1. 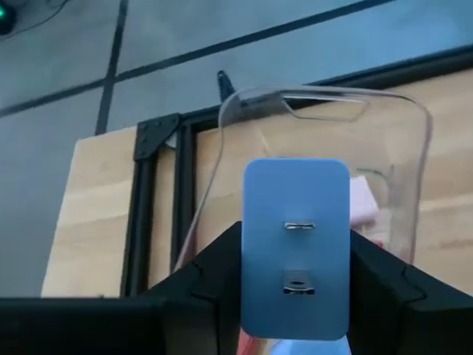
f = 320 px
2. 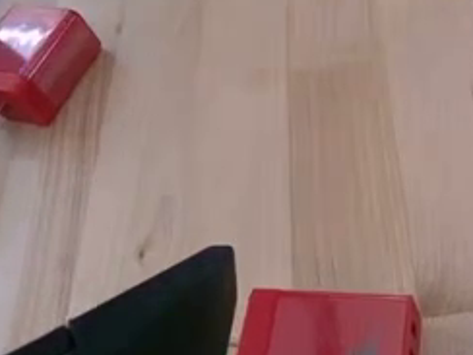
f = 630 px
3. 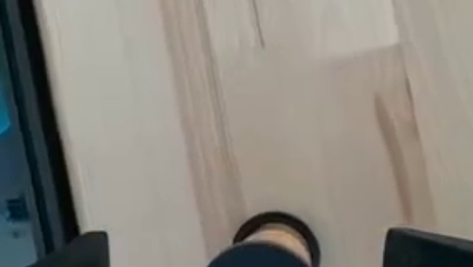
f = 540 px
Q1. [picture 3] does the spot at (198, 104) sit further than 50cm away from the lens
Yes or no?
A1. No

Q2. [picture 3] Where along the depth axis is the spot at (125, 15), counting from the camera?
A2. I'd say 30.0cm.

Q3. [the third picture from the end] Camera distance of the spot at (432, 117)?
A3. The depth is 33.2cm.

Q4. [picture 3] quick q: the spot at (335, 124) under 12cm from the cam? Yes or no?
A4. No

